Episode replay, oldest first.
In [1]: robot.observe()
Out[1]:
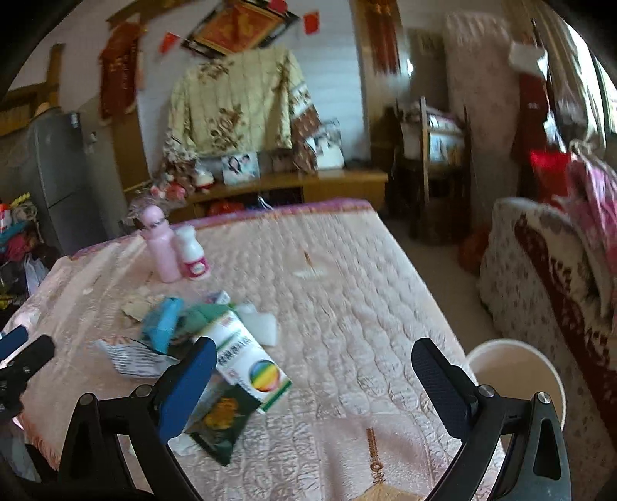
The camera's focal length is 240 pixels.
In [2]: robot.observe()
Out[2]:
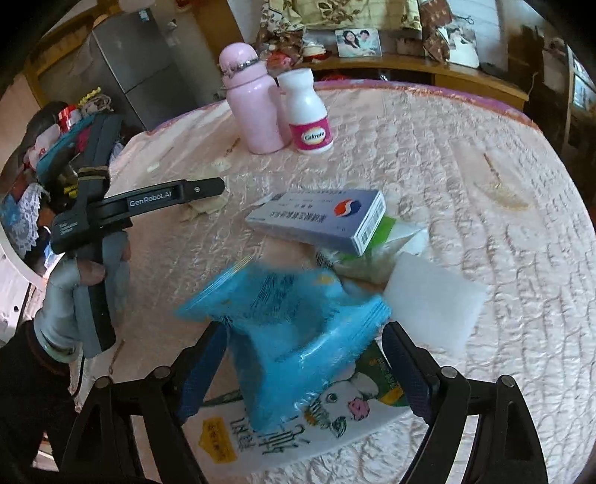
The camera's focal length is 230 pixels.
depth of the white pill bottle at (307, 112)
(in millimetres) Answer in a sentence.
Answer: The depth is 217 mm.
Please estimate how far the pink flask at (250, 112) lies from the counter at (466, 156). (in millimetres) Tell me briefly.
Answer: About 275 mm.
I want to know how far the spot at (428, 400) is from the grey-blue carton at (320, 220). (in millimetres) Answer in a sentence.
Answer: They're about 120 mm apart.
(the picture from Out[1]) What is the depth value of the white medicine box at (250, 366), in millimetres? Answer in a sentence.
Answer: It's about 219 mm away.
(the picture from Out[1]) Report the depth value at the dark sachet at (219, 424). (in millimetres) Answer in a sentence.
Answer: The depth is 175 mm.
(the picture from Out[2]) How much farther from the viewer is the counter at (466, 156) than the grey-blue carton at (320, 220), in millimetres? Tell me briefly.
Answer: Approximately 57 mm.
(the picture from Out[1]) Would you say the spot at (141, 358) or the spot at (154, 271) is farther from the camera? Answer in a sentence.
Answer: The more distant is the spot at (154, 271).
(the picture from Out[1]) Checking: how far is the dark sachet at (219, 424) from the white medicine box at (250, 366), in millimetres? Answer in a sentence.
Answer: That's roughly 68 mm.
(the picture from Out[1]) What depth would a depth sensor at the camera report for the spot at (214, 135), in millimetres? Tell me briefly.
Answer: About 1333 mm from the camera.
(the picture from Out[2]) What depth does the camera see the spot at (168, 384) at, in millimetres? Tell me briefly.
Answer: Looks like 64 mm.
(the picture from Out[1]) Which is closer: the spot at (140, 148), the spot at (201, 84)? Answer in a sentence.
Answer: I'd say the spot at (201, 84).
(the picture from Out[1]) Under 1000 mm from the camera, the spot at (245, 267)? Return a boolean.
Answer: true
